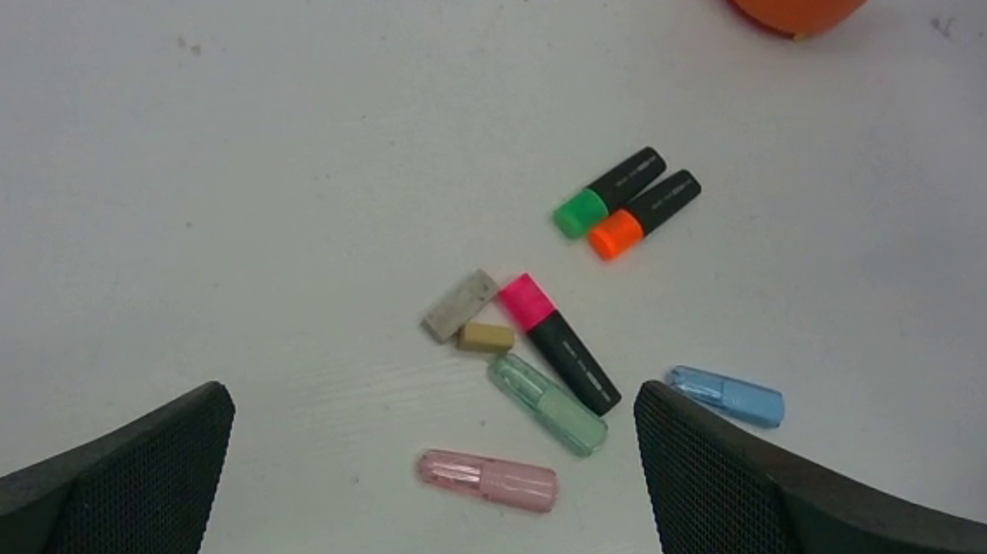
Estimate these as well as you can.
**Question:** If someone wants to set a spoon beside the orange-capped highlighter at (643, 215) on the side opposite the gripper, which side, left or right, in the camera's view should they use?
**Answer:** right

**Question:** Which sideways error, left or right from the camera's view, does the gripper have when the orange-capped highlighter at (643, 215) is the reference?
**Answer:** left

